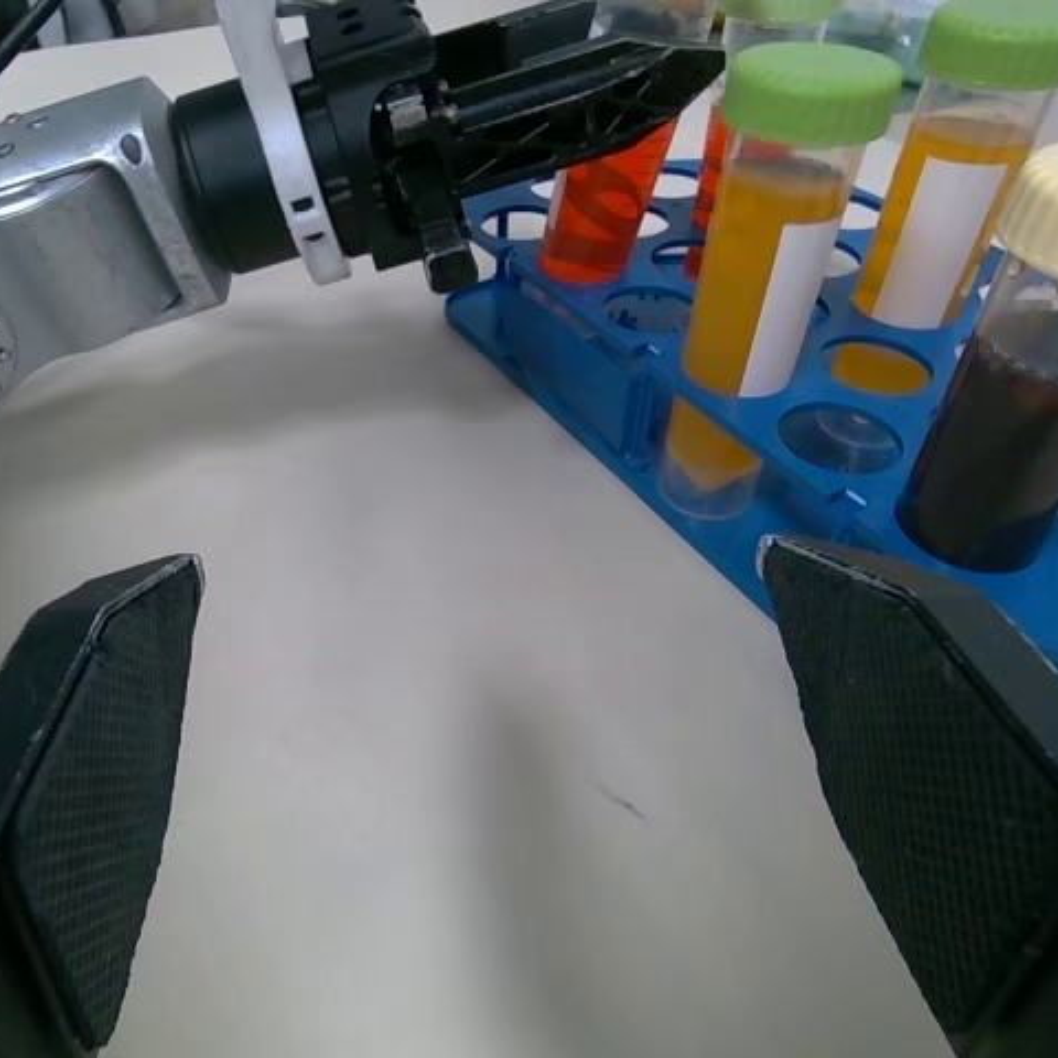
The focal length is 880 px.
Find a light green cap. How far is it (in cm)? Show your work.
Pixel: (801, 93)
Edge pixels: (729, 87), (894, 101)
Span in the image = √((894 - 729)² + (101 - 87)²) = 166 px
Actual span ≈ 3.3 cm
Distance = focal length · actual span / span in the image = 880 · 3.3 / 166 = 17.5 cm
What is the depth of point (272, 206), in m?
0.231
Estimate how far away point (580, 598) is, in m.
0.234
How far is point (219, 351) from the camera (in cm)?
32.9
